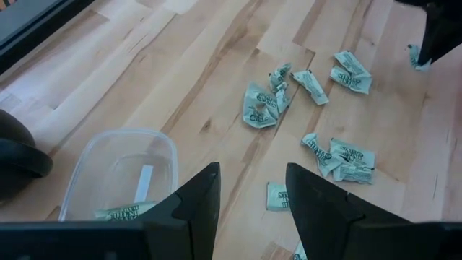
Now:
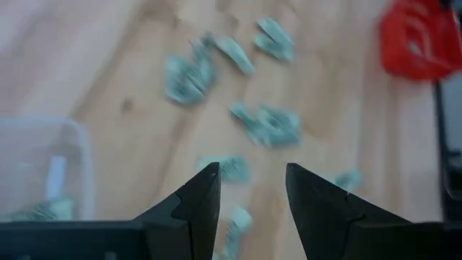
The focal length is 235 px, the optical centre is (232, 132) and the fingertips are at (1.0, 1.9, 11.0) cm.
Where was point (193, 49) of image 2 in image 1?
[270, 79]
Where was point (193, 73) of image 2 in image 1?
[269, 101]
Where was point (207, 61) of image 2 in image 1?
[283, 91]
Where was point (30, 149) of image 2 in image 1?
[128, 156]
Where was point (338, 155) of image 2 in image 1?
[420, 201]
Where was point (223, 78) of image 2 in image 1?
[296, 108]
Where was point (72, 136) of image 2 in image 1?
[161, 148]
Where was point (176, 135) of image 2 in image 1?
[248, 159]
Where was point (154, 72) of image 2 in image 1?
[233, 98]
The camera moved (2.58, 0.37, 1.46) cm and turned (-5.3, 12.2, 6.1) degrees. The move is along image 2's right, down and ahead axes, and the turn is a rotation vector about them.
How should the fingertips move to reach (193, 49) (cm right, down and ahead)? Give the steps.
In image 1: (270, 79)
Lens distortion: small
Without the rotation = (270, 79) rotated by (5.3, -12.2, -6.1) degrees = (213, 55)
Shift in x = 213 - 193 = 20 px
Pixels from centre = 213 - 232 = -19 px
Depth = (focal length * move right - pixels from centre * move ahead) / shift = (235 * 2.58 - (-19) * 1.46) / 20 = (606.3 - (-27.74)) / 20 = 634.04 / 20 = 31.7 cm
Right of the camera = (x - centre x) * depth / focal length = (193 - 232) * 31.7 / 235 = -5.3 cm
Down from the camera = (y - centre y) * depth / focal length = (49 - 132) * 31.7 / 235 = -11.2 cm
From the fingertips = (right, down, depth) - fingertips = (-5.3, -11.2, 31.7) - (1.0, 1.9, 11.0) = (-6.3, -13.1, 20.7) cm
Between the fingers? no
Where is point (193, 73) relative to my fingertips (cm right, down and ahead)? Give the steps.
In image 1: (269, 101)
Lens distortion: small
Without the rotation = (269, 101) rotated by (5.3, -12.2, -6.1) degrees = (214, 78)
Shift in x = 214 - 193 = 21 px
Pixels from centre = 214 - 232 = -18 px
Depth = (focal length * move right - pixels from centre * move ahead) / shift = (235 * 2.58 - (-18) * 1.46) / 21 = (606.3 - (-26.28)) / 21 = 632.58 / 21 = 30.1 cm
Right of the camera = (x - centre x) * depth / focal length = (193 - 232) * 30.1 / 235 = -5.0 cm
Down from the camera = (y - centre y) * depth / focal length = (73 - 132) * 30.1 / 235 = -7.6 cm
From the fingertips = (right, down, depth) - fingertips = (-5.0, -7.6, 30.1) - (1.0, 1.9, 11.0) = (-6.0, -9.5, 19.1) cm
Between the fingers? no
